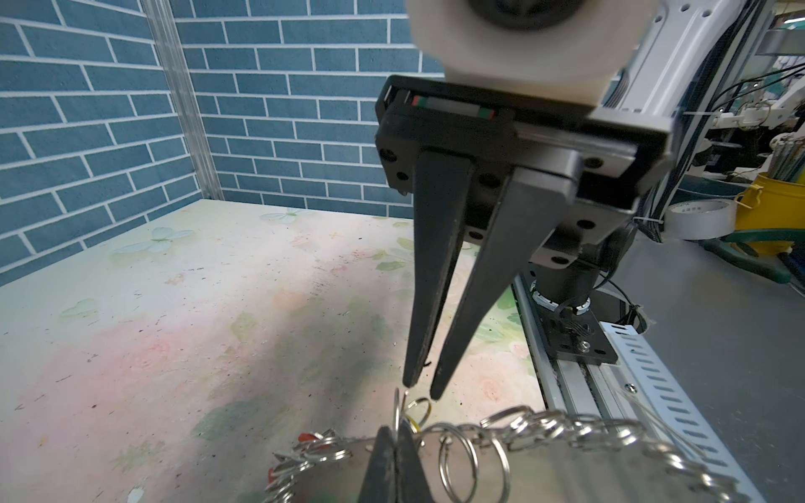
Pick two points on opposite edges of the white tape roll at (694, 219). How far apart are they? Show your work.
True span ≈ 7.1 cm
Edge pixels: (699, 201), (701, 239)
Apparent span = √((701 - 699)² + (239 - 201)²) = 38 px
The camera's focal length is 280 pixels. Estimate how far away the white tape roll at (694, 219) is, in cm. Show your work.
Depth = focal length × true span / apparent span = 280 × 7.1 / 38 = 52.3 cm
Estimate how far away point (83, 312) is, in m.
0.36
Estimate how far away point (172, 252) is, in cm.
48.3
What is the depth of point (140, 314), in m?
0.35
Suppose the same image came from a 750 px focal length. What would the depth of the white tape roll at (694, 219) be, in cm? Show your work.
Depth = focal length × true span / apparent span = 750 × 7.1 / 38 = 140.1 cm
